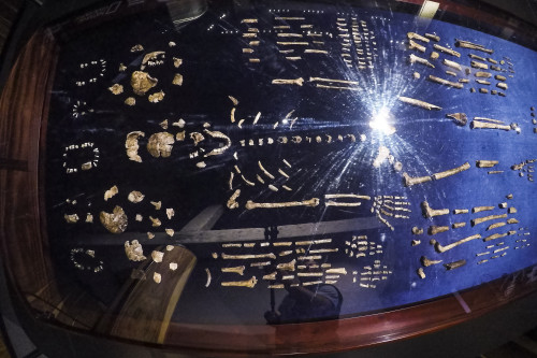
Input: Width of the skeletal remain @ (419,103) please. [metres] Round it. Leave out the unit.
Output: 0.02
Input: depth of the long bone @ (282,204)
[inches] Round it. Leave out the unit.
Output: 64
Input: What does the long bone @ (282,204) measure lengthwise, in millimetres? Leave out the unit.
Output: 268
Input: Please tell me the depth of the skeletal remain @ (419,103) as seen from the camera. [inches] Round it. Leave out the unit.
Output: 69
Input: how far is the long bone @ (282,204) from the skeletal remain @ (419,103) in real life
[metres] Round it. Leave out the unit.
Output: 0.69
